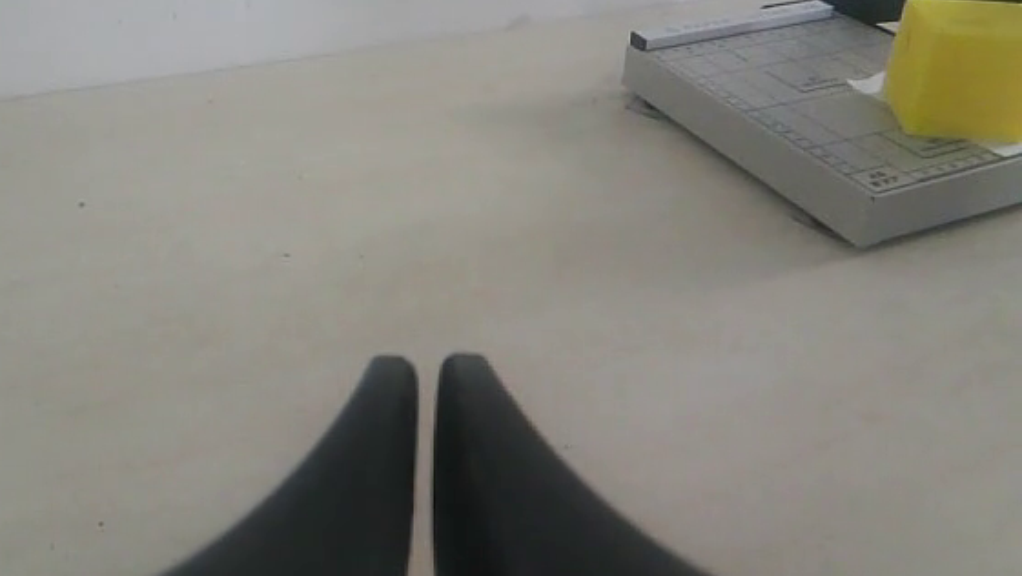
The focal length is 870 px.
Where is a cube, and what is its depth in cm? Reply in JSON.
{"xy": [955, 68], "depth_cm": 47.4}
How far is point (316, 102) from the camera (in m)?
0.620
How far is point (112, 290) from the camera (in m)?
0.442
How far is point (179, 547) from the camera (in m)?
0.319
